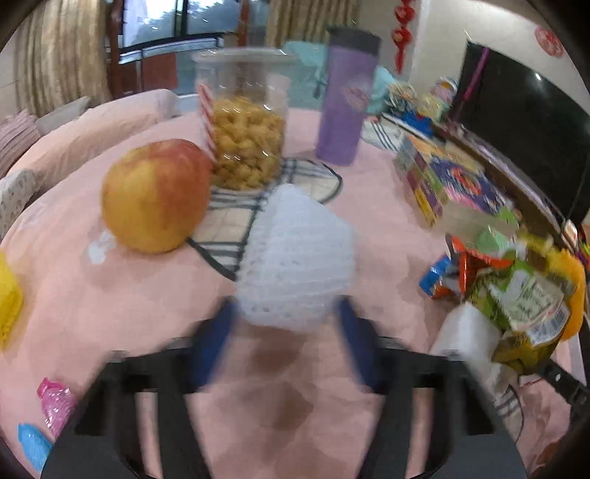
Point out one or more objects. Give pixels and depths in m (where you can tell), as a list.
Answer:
- clear jar (245, 122)
- pink cloth (122, 306): 0.122 m

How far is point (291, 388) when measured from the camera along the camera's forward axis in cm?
10.6

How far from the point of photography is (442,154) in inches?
10.90

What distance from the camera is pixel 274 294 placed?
9.3cm

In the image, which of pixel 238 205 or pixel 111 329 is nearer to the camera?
pixel 111 329

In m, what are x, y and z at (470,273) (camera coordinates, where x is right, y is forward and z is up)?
(0.141, 0.129, -0.023)

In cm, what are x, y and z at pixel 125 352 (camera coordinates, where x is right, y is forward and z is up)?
(-9.7, 10.2, -6.7)

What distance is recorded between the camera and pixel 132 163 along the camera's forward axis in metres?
0.113

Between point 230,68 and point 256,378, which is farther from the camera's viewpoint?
point 230,68

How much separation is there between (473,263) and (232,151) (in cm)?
22.9

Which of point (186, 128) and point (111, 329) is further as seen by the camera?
point (186, 128)

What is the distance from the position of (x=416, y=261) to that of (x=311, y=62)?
1.969 metres

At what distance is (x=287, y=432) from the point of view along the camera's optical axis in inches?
3.48

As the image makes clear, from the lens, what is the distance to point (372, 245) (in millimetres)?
190

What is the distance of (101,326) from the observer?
108 mm

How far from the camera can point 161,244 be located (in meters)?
0.140

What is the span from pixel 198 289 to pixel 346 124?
25.1 cm

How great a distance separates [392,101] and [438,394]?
192.0 cm
